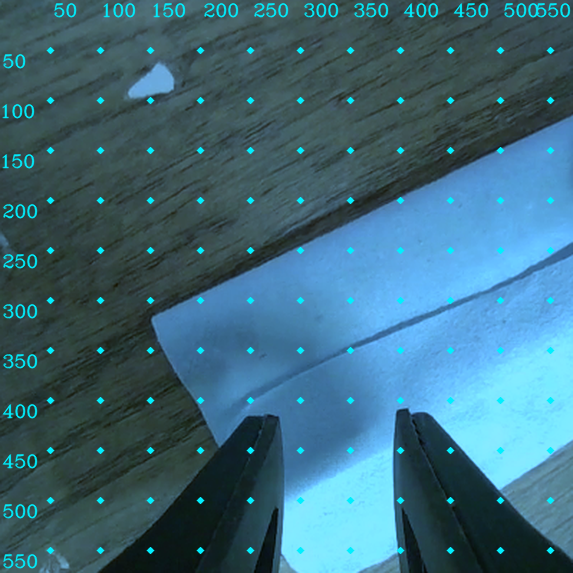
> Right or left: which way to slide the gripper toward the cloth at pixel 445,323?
Right
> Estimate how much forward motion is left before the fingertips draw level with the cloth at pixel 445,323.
1.0 inches
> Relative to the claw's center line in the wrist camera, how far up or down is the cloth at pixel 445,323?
Up 0.3 inches
